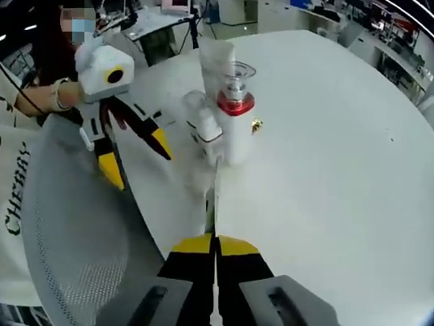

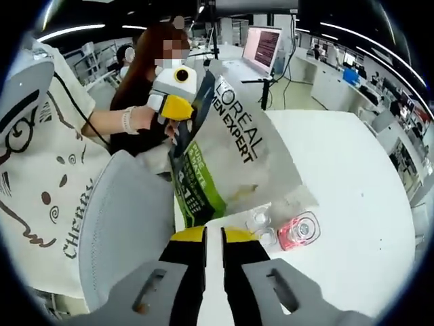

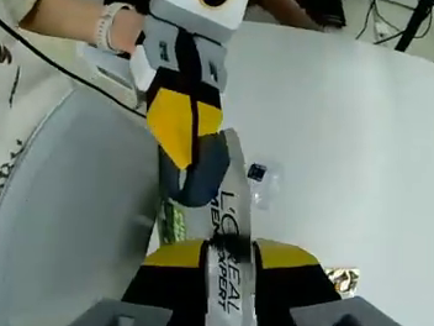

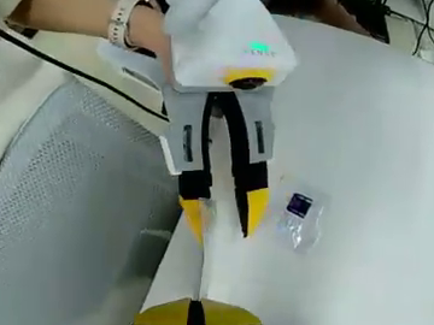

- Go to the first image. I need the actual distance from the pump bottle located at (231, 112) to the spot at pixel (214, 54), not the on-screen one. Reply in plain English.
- The Euclidean distance from the pump bottle located at (231, 112) to the spot at pixel (214, 54) measures 7.4cm.
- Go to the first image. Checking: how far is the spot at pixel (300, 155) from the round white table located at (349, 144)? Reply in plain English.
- The segment joining the spot at pixel (300, 155) and the round white table located at (349, 144) has a length of 14.0cm.
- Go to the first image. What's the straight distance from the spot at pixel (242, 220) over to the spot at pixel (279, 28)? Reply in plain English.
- In the real scene, the spot at pixel (242, 220) and the spot at pixel (279, 28) are separated by 287.2cm, point to point.
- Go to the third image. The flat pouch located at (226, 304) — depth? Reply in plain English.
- In camera coordinates, the flat pouch located at (226, 304) has a depth of 12.1cm.
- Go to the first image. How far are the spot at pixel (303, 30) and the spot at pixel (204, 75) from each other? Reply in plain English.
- The direct distance between the spot at pixel (303, 30) and the spot at pixel (204, 75) works out to 104.3cm.
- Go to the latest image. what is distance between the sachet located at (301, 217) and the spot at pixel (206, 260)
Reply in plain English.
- Taking depth into account, the sachet located at (301, 217) and the spot at pixel (206, 260) are 10.7cm apart.
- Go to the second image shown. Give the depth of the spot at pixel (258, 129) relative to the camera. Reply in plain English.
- The spot at pixel (258, 129) sits 7.9cm from the camera.
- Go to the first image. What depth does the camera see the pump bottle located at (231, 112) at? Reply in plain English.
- The camera sees the pump bottle located at (231, 112) at a depth of 18.5cm.
